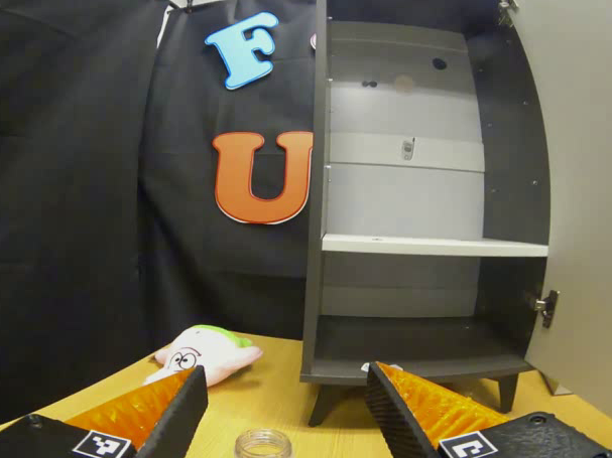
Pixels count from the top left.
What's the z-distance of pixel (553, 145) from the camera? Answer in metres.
0.379 metres
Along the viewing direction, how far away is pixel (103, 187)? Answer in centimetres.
78.5 centimetres
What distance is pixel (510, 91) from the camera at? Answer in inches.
19.3 inches
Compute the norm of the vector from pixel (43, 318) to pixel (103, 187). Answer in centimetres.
45.8 centimetres
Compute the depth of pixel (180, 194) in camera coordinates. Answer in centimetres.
91.9 centimetres
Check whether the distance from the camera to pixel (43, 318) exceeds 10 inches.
yes
